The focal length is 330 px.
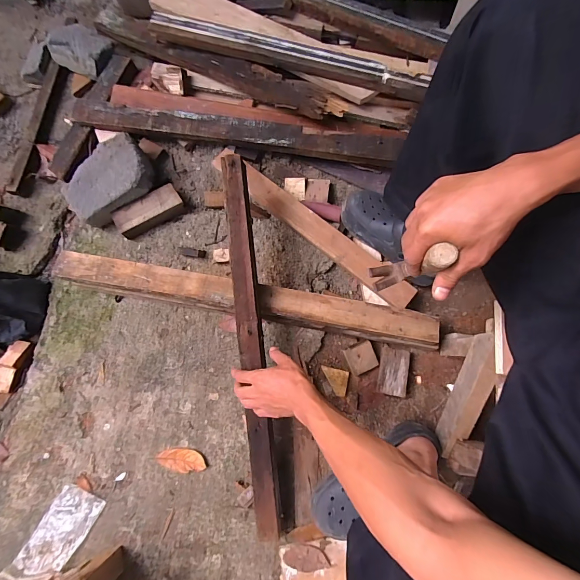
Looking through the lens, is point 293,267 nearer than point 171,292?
No

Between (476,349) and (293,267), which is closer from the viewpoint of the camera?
(476,349)

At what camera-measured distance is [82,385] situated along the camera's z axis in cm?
72.8

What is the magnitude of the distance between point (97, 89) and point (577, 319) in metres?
1.09

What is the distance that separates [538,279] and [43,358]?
0.93 meters

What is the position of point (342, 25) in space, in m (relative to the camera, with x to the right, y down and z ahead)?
(0.134, -0.666, 0.805)

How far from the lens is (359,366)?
728mm

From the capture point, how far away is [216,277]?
0.69 metres

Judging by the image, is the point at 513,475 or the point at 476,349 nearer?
the point at 513,475

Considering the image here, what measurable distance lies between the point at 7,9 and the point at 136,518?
1.37 metres

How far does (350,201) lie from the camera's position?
725mm

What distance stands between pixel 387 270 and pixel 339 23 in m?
0.70

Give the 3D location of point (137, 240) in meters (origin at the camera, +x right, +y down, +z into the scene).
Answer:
(-0.365, -0.120, 0.796)

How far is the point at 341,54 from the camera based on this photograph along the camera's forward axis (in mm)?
753

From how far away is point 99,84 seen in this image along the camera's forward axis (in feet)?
2.78

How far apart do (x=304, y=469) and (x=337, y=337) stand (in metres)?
0.28

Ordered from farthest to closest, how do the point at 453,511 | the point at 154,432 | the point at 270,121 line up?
the point at 270,121 > the point at 154,432 > the point at 453,511

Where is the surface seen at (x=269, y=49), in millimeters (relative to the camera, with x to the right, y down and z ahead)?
(-48, -560, 748)

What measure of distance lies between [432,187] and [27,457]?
0.90 metres

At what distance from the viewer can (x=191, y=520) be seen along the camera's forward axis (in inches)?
26.44

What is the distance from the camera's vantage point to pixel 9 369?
0.75 m

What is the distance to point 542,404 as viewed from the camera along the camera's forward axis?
0.38m

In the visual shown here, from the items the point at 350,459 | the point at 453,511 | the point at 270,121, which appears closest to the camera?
the point at 453,511
